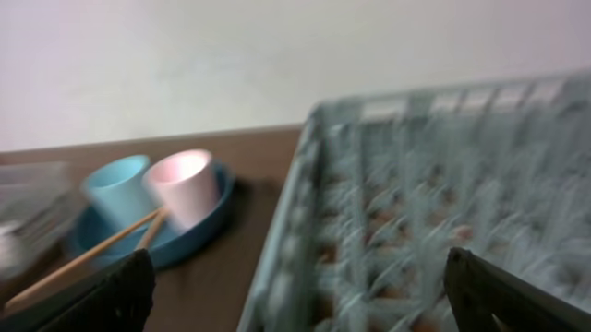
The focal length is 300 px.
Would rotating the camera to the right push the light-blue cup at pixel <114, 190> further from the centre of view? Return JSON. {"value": "yes"}
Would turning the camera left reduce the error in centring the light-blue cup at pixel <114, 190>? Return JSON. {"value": "yes"}
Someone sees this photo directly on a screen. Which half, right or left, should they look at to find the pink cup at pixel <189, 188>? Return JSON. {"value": "left"}
